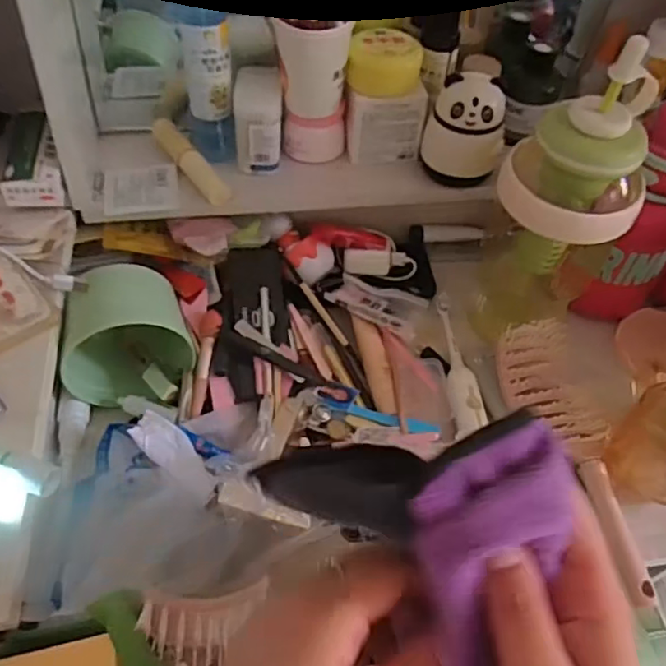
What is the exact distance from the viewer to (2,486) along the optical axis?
0.382 metres

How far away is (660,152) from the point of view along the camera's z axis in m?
0.510

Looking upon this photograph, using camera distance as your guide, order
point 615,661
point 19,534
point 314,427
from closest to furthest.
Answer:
point 615,661 < point 19,534 < point 314,427

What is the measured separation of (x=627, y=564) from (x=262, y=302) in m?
0.374

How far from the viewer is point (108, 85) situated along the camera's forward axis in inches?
26.70

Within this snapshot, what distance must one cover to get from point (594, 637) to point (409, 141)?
1.612ft

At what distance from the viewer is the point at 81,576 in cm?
40.3

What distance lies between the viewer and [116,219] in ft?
1.788

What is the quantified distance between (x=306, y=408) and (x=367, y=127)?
27.6 centimetres

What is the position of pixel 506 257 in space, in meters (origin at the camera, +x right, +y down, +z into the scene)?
(0.168, -0.073, 0.584)

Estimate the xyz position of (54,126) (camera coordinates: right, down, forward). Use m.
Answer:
(-0.222, -0.165, 0.480)

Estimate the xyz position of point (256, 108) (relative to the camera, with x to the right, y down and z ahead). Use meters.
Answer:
(-0.069, -0.201, 0.539)

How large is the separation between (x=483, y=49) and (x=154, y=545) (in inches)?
22.77

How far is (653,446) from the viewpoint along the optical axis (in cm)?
48.8

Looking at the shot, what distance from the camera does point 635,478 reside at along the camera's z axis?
494 millimetres

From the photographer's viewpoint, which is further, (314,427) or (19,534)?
(314,427)

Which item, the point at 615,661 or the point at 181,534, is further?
the point at 181,534

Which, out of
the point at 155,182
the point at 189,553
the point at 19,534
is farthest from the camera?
the point at 155,182

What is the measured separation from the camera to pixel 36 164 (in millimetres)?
504

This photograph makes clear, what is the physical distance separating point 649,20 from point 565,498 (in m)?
0.562

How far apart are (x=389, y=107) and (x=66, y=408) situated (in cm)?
39.5

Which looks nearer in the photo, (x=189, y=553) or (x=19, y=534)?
(x=19, y=534)

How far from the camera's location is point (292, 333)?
58.3 centimetres
